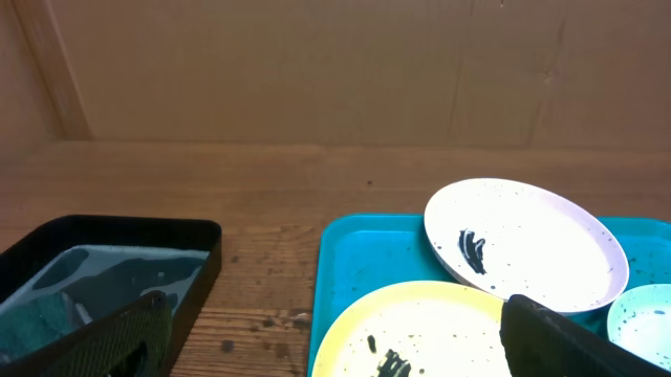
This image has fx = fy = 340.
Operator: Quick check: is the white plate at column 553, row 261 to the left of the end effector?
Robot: no
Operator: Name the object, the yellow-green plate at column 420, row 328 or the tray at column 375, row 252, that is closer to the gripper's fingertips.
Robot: the yellow-green plate
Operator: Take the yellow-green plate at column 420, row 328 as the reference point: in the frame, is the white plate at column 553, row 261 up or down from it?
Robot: up
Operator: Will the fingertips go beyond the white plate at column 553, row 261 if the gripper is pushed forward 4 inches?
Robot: no
